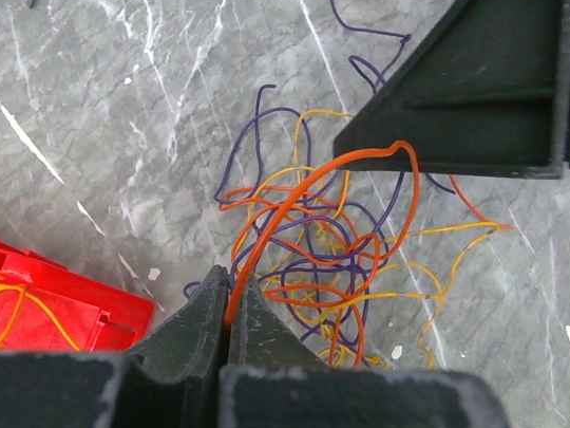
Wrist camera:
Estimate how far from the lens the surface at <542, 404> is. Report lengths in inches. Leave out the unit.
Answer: 10.2
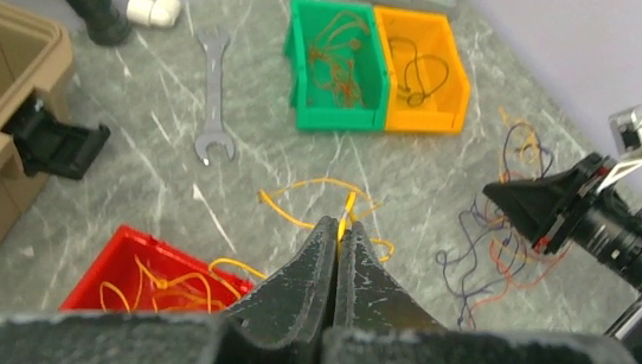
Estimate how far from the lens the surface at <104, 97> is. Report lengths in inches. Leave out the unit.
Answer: 25.6
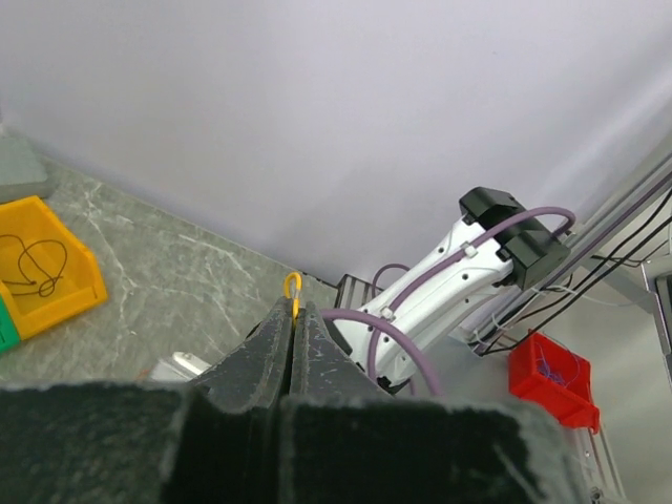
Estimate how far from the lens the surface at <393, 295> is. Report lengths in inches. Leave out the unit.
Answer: 17.4
